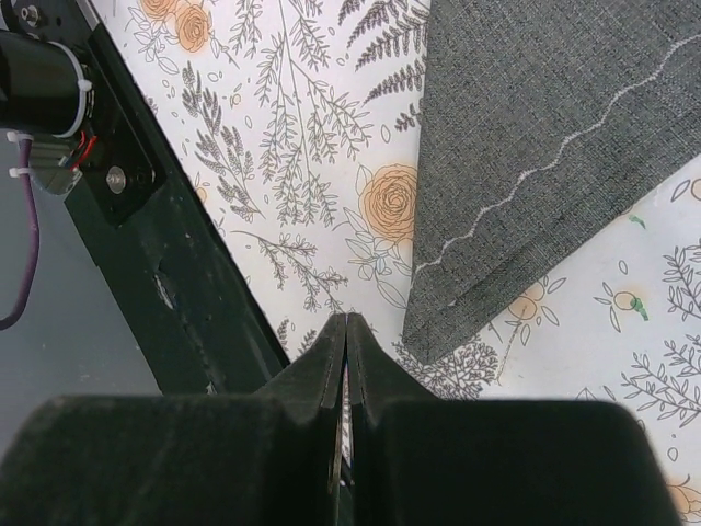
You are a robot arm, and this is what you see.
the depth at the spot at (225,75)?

around 26.2 centimetres

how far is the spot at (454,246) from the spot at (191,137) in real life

around 18.8 centimetres

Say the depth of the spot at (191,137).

around 28.1 centimetres

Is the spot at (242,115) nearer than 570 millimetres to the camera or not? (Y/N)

Y

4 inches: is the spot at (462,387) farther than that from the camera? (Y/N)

Y

